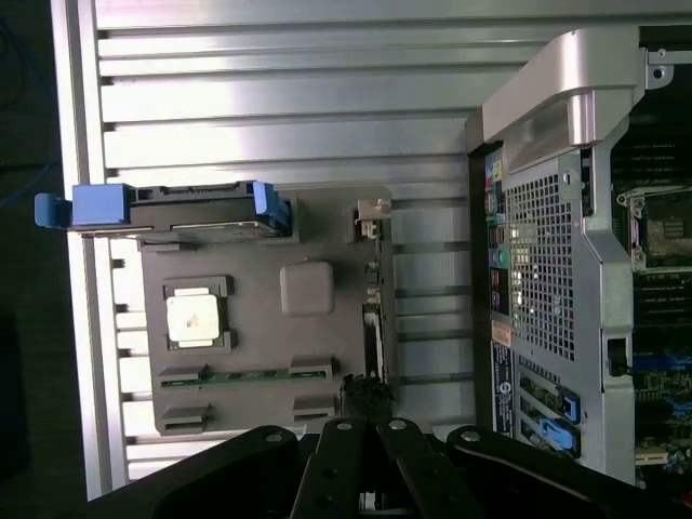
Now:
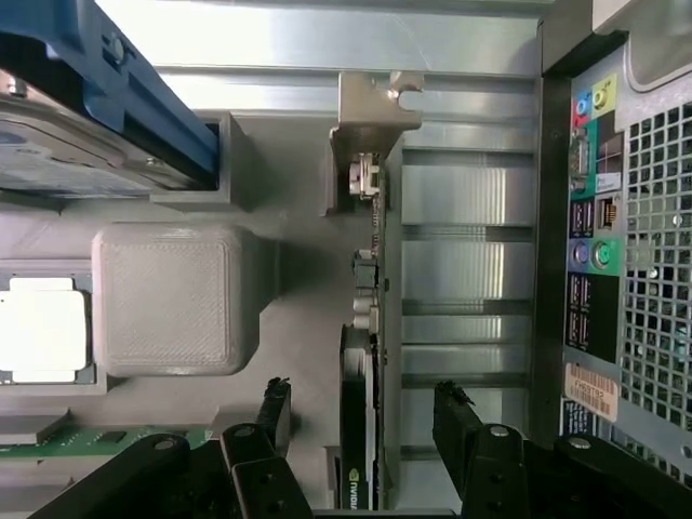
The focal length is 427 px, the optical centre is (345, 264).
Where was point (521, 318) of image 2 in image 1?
[466, 296]
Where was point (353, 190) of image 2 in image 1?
[363, 233]
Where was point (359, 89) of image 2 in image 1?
[365, 206]
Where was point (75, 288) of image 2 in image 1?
[210, 293]
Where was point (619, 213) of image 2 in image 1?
[505, 235]
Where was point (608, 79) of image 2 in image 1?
[498, 162]
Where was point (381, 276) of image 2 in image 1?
[380, 277]
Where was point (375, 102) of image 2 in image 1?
[372, 210]
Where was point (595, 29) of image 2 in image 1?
[485, 141]
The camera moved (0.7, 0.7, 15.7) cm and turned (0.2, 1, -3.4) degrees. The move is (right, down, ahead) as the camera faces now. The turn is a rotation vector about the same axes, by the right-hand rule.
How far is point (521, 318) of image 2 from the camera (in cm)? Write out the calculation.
Same point in image 1: (466, 296)
Lens distortion: small
With the camera's turn undone = (466, 296) rotated by (-0.2, -1, 3.4) degrees = (456, 304)
Disparity in x = 456 - 521 = -65 px
Pixels from centre = 456 - 345 = 111 px
Depth = (focal length * move right - pixels from centre * move ahead) / disparity = (427 * 0.7 - 111 * 15.7) / (-65) = (298.9 - 1742.7) / (-65) = -1443.8 / (-65) = 22.2 cm
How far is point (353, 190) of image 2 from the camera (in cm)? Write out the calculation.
Same point in image 1: (363, 233)
Lens distortion: small
With the camera's turn undone = (363, 233) rotated by (-0.2, -1, 3.4) degrees = (357, 235)
Disparity in y = 235 - 190 = 45 px
Pixels from centre = 235 - 264 = -29 px
Depth = (focal length * move down - pixels from centre * move ahead) / disparity = (427 * 0.7 - (-29) * 15.7) / 45 = (298.9 - (-455.3)) / 45 = 754.2 / 45 = 16.8 cm
